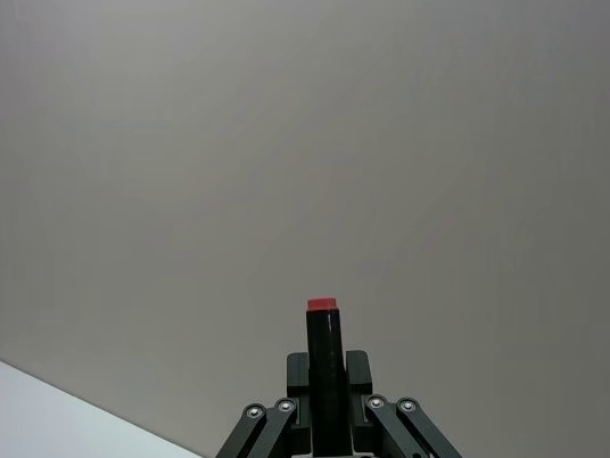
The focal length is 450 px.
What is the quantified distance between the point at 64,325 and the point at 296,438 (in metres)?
0.597

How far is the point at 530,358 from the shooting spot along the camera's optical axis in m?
0.313

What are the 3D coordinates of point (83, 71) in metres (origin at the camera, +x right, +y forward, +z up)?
(-0.269, 0.550, 0.192)

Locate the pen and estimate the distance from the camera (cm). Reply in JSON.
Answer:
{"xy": [322, 341], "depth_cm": 15.4}

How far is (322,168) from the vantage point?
391mm

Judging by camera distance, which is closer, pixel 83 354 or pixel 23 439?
pixel 23 439

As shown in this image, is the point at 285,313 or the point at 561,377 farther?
the point at 285,313

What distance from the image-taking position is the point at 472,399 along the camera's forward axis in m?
0.338

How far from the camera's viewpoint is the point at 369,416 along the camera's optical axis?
0.438ft

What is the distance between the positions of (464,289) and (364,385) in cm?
21.4

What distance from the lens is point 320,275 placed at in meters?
0.402

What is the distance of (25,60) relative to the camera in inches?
24.16

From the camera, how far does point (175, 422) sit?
1.710ft

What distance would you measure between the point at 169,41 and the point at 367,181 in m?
0.269

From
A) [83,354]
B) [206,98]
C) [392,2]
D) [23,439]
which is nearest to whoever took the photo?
[392,2]

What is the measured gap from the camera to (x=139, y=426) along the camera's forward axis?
0.553m

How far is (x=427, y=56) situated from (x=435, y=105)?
37 millimetres

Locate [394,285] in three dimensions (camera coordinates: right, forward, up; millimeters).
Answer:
(73, 365, -46)
